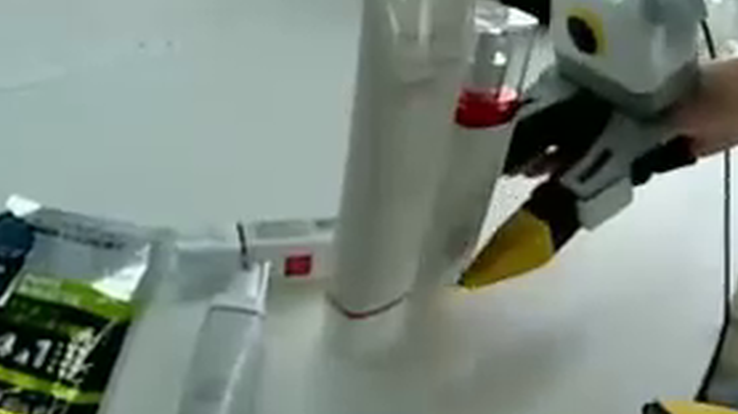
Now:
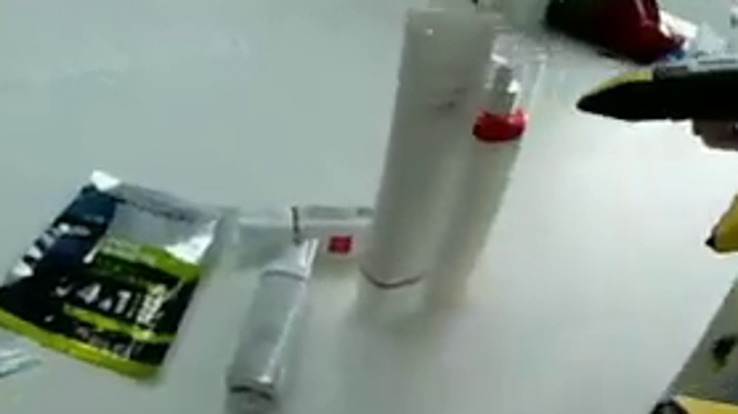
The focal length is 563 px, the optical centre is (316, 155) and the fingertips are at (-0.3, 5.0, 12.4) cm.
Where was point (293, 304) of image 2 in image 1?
[242, 348]
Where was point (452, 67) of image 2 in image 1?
[428, 35]
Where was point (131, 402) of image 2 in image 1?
out of view
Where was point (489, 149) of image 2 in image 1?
[473, 138]
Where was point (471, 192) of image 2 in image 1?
[454, 191]
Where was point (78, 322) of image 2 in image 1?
out of view
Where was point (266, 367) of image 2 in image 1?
out of view
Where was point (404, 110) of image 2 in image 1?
[370, 93]
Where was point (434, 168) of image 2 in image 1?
[408, 165]
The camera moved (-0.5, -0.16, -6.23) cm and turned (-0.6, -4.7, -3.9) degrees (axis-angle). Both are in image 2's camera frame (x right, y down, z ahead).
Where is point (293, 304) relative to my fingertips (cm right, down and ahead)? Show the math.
Same point in image 1: (242, 348)
Lens distortion: too large to triangulate
Estimated depth ~ 29.8 cm
Right of the camera ~ -1.3 cm
Down from the camera ~ 8.1 cm
Offset = (right, down, depth) - fingertips = (-1.3, 8.1, 29.8) - (-0.3, 5.0, 12.4) = (-1.0, 3.1, 17.4) cm
Between the fingers? no
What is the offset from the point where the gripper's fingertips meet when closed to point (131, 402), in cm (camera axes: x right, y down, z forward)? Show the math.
Same point in image 1: out of view, so can't triangulate
Estimated depth ~ 25.7 cm
Right of the camera ~ -9.5 cm
Down from the camera ~ 12.6 cm
Offset = (right, down, depth) - fingertips = (-9.5, 12.6, 25.7) - (-0.3, 5.0, 12.4) = (-9.2, 7.6, 13.3) cm
Between the fingers? no
